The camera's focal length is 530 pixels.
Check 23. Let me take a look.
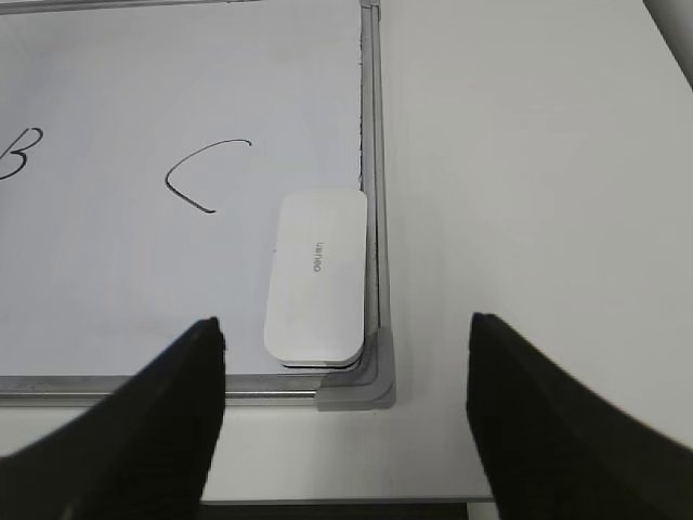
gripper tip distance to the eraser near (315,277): 23 cm.
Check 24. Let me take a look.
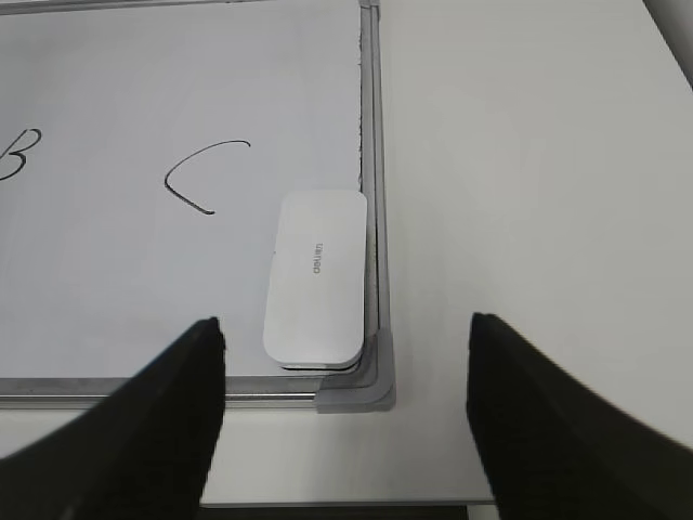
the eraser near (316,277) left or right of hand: Left.
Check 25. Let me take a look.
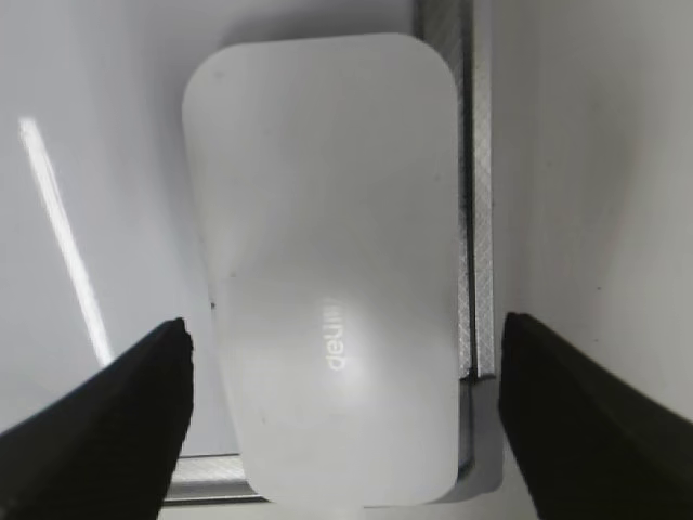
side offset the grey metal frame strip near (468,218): Right by 4 cm.
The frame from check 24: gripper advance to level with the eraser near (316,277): 21 cm.
